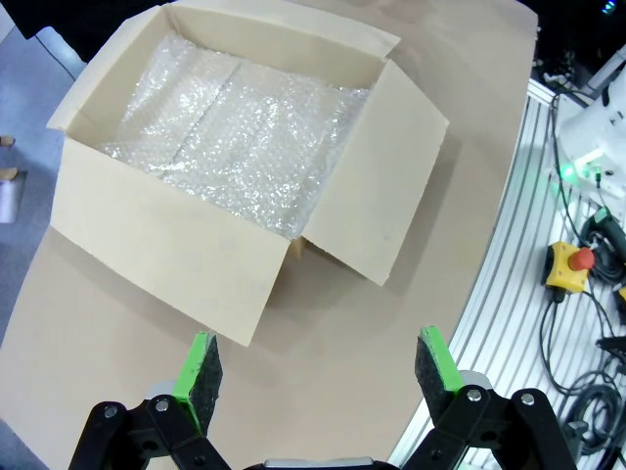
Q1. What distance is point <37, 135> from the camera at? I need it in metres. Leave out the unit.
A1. 1.519

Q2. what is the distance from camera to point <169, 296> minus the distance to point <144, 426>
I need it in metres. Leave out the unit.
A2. 0.291

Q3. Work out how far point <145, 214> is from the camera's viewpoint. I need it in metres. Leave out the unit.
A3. 0.367

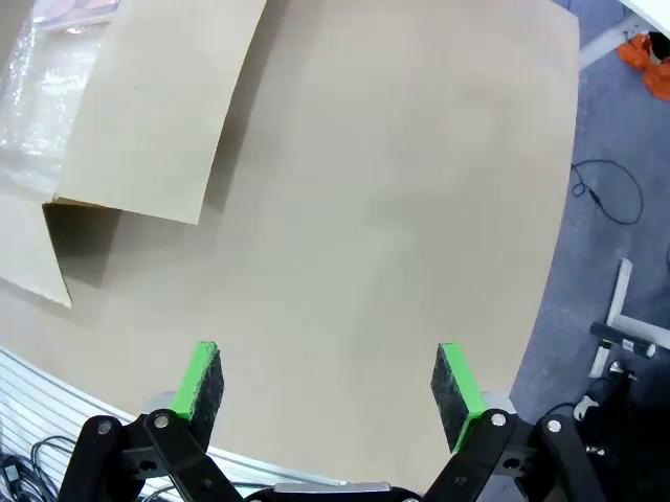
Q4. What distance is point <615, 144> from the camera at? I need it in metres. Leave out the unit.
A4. 1.063

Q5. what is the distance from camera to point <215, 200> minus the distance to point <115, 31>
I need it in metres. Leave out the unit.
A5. 0.102

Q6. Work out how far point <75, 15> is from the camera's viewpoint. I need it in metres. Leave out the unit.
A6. 0.300

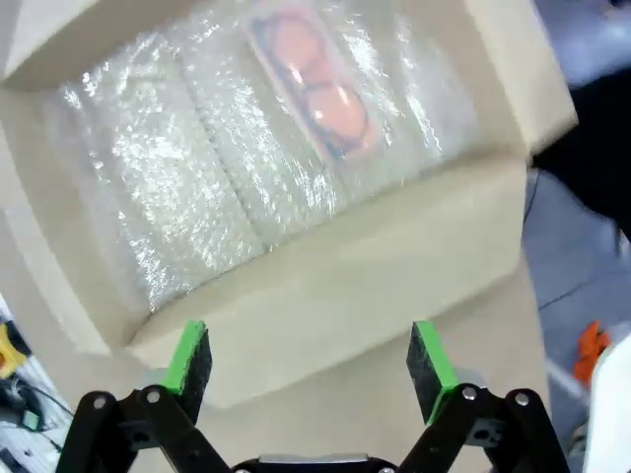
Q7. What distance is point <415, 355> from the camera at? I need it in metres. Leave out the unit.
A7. 0.126

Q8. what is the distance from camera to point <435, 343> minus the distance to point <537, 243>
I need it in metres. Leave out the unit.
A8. -1.160

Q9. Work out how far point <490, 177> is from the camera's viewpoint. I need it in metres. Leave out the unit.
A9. 0.238

